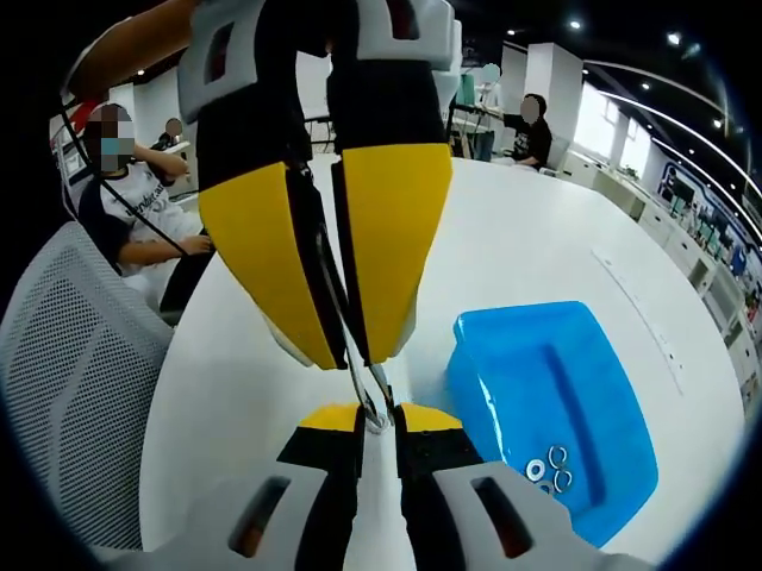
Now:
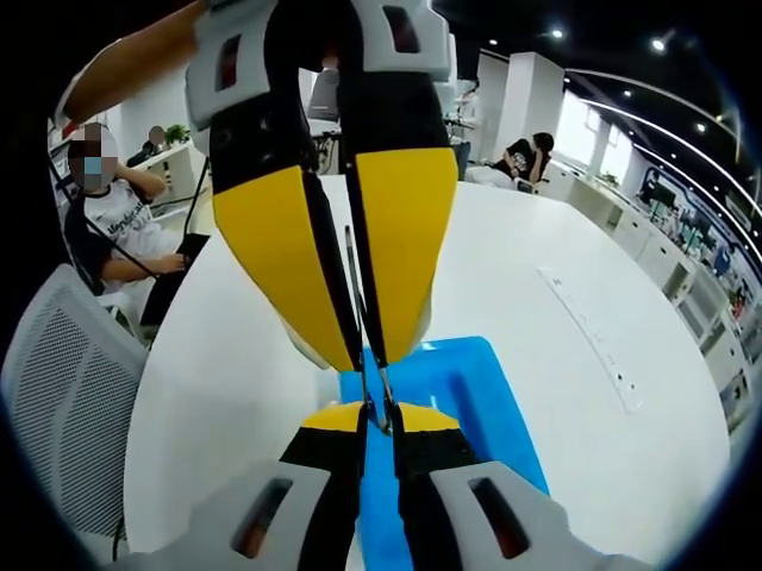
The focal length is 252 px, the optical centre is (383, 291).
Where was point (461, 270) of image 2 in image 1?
[526, 245]
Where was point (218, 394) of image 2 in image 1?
[272, 380]
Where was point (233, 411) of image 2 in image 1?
[296, 401]
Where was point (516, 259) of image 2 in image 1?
[569, 239]
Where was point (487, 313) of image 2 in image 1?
[559, 287]
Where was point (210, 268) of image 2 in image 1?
hidden
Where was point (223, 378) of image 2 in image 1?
[278, 360]
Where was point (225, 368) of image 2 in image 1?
[280, 347]
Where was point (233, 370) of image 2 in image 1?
hidden
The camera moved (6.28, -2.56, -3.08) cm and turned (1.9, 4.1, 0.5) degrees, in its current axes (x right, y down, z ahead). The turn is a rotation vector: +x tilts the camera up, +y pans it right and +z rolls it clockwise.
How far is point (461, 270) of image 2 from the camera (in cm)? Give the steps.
In image 1: (526, 245)
Lens distortion: too large to triangulate
Estimated depth ≈ 35.4 cm
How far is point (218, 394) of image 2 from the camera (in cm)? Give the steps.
In image 1: (272, 380)
Lens distortion: too large to triangulate
Estimated depth ≈ 18.2 cm
